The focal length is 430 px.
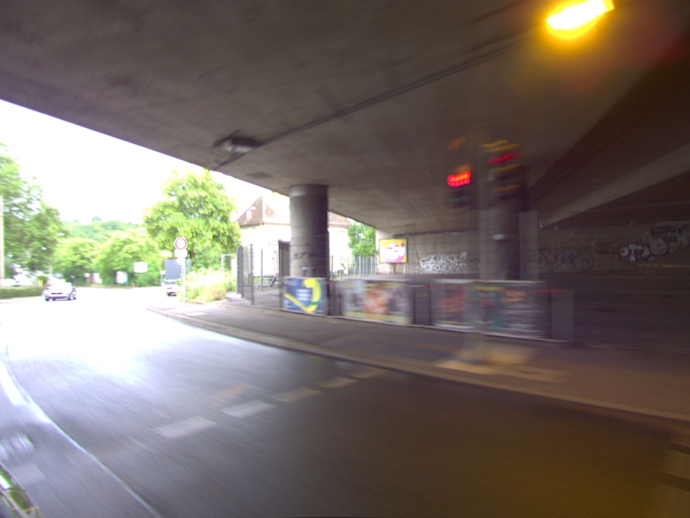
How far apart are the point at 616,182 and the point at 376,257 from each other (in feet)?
130

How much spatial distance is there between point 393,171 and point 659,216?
28.0 meters

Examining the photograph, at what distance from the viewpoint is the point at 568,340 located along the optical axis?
267 inches

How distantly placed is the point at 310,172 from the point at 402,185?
4763 mm

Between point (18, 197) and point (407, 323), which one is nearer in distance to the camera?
point (407, 323)

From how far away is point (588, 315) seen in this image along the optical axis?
36.1 feet

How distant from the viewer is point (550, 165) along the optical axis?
14643 millimetres

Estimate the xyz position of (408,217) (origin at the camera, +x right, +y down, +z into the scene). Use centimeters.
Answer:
(448, -289, 3066)

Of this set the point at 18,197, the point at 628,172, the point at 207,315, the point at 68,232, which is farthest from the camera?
the point at 68,232

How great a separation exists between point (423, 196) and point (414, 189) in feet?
7.97

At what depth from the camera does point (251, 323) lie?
1106 centimetres

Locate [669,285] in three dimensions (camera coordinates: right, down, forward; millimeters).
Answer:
(15560, 1253, 20987)

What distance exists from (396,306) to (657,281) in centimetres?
2251

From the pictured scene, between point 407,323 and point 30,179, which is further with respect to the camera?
point 30,179

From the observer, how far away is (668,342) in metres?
7.18

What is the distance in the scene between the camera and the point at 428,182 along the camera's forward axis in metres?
16.9

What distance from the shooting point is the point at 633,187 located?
20.0m

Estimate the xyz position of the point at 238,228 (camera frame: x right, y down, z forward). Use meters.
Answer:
(-12.05, -3.31, 48.35)

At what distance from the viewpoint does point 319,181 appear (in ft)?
52.7

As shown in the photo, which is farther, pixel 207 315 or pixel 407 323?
pixel 207 315

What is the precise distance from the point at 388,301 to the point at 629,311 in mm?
7379

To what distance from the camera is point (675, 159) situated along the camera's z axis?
16.0m

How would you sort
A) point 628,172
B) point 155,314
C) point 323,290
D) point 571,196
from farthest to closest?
point 571,196
point 628,172
point 155,314
point 323,290
